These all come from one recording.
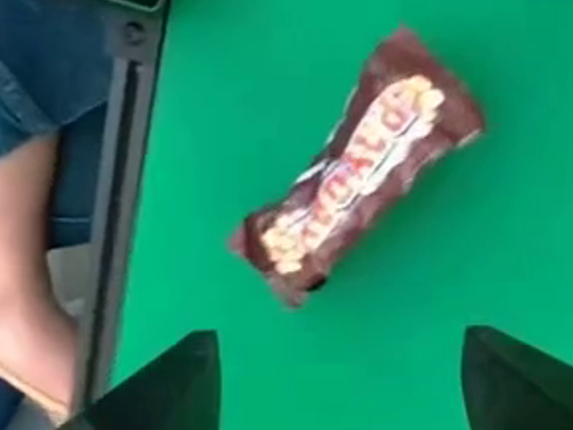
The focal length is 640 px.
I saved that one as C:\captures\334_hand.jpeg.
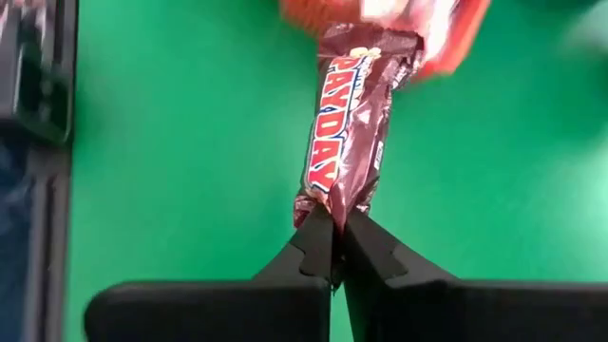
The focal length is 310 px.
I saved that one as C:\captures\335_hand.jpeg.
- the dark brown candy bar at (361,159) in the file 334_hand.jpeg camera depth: 20.5 cm
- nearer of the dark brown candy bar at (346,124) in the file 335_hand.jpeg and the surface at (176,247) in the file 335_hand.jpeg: the dark brown candy bar at (346,124) in the file 335_hand.jpeg
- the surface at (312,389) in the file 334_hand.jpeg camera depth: 25.0 cm
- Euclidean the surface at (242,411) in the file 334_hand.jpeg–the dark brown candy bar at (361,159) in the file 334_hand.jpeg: 12.1 cm
